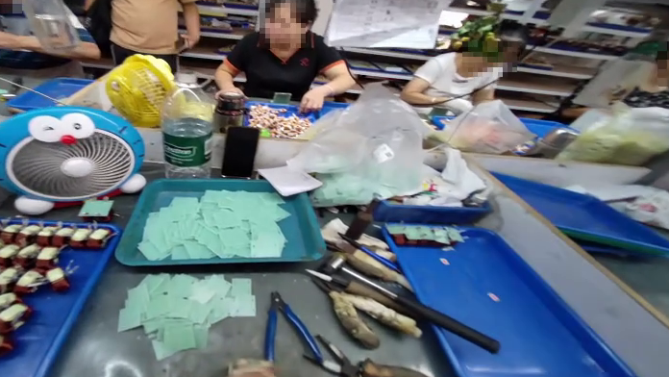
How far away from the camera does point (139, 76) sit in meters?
0.62

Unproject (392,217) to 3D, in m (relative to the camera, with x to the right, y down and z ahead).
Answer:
(0.110, 0.077, 0.700)

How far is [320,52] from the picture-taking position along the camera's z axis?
3.938ft

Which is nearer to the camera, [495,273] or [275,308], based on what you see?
[275,308]

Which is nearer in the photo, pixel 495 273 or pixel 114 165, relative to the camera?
pixel 114 165

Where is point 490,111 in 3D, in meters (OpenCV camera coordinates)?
(0.394, -0.274, 0.898)

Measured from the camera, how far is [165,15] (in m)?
1.23

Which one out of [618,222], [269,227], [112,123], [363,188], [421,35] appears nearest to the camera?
[421,35]

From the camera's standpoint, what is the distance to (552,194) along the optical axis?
101.9 centimetres

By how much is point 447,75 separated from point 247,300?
154.6cm

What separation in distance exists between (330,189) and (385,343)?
0.34m

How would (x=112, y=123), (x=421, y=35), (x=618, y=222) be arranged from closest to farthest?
(x=421, y=35) → (x=112, y=123) → (x=618, y=222)

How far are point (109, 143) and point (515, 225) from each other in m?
0.81

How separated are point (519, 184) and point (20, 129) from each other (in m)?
1.15

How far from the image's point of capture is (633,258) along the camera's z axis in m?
0.89

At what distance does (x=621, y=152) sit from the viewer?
3.425 ft

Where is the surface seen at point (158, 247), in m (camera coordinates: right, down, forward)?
(-0.295, 0.134, 0.476)

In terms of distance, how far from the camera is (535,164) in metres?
0.97

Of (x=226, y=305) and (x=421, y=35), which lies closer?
(x=421, y=35)

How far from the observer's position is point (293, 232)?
0.59 meters

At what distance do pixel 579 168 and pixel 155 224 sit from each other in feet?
3.66

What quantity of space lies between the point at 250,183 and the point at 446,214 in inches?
17.13

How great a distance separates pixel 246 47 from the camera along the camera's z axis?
1.13 meters
